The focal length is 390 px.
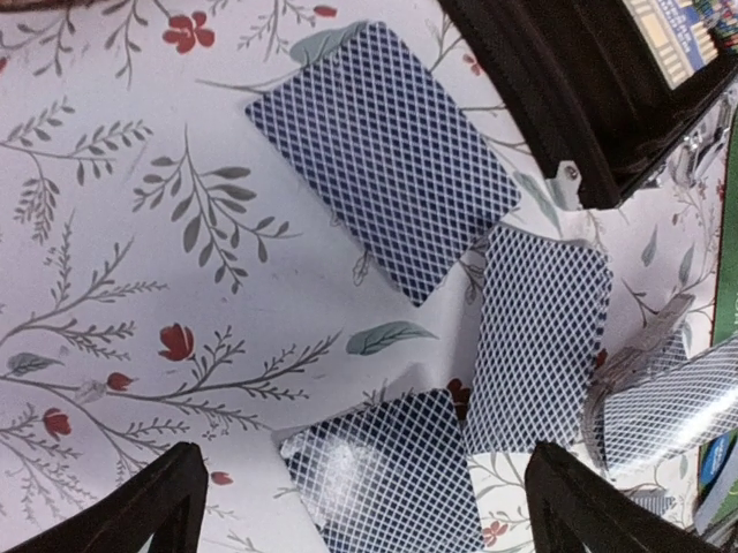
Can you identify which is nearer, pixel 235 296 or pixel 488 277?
pixel 235 296

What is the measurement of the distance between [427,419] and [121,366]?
104mm

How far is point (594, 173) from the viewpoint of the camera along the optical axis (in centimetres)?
11.9

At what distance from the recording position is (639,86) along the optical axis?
5.88 inches

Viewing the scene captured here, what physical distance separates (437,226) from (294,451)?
0.299ft

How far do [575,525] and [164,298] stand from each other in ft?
0.414

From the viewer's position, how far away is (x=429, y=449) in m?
0.131

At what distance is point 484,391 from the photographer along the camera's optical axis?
0.450ft

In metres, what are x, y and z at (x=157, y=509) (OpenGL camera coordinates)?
(-0.046, -0.053, -0.067)

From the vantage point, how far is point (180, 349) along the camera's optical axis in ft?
0.367

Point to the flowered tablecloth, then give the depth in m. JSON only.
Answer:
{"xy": [115, 288], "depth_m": 0.106}

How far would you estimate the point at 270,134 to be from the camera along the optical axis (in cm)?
11.2

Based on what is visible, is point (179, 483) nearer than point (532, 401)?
Yes

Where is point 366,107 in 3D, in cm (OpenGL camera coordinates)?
(0.0, 5.5, -12.5)

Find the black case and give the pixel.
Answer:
(578, 92)

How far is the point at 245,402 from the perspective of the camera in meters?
0.118

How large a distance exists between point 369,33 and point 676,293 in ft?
0.694

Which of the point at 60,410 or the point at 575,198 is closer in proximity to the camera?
the point at 60,410

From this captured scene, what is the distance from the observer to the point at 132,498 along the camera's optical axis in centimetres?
6.1
